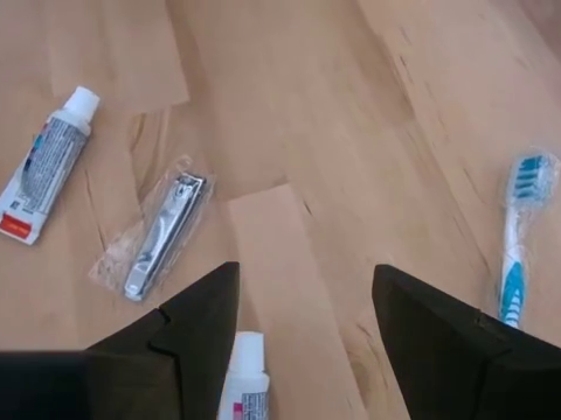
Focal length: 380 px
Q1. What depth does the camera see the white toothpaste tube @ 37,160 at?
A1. 22.7 cm

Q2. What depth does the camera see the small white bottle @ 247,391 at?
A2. 17.7 cm

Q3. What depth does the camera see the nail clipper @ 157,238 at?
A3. 21.7 cm

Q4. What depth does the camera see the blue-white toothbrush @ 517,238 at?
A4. 21.3 cm

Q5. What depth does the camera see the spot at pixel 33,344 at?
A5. 20.6 cm

